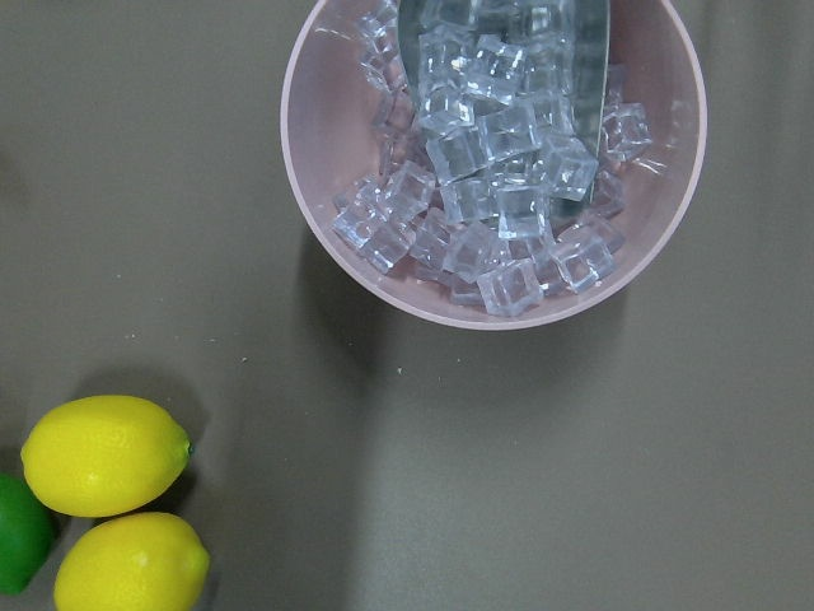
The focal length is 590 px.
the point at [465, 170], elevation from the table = 8.3 cm
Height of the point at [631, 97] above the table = 4.8 cm
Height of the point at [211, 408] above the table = 0.0 cm
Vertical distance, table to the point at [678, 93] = 8.2 cm
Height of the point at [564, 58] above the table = 8.7 cm
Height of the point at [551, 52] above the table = 8.8 cm
